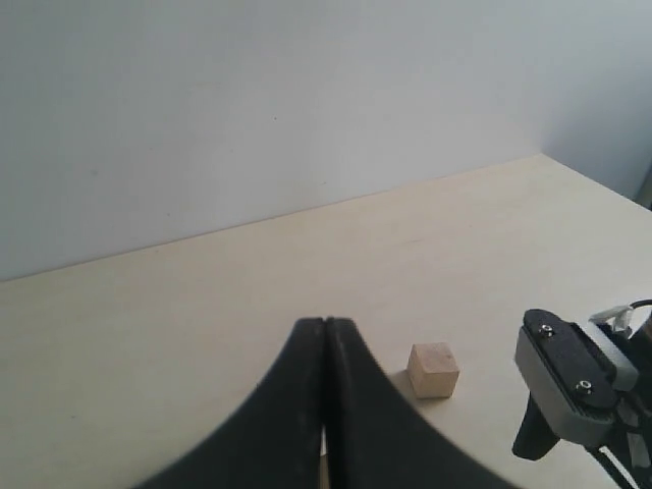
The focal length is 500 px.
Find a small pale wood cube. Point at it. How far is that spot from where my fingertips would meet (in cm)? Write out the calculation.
Where the fingertips would meet: at (331, 355), depth ≈ 12.0 cm
Small pale wood cube: at (433, 371), depth ≈ 50.0 cm
Forward = object depth - fingertip depth = 50.0 - 12.0 = 38.0 cm
Right of the fingertips ≈ 10.7 cm
Down from the fingertips ≈ 11.7 cm
Total distance = √(forward² + right² + down²) = √(38.0² + 10.7² + 11.7²) = 41.2 cm
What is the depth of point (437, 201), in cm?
85.7
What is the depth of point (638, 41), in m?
0.996
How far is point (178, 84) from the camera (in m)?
0.583
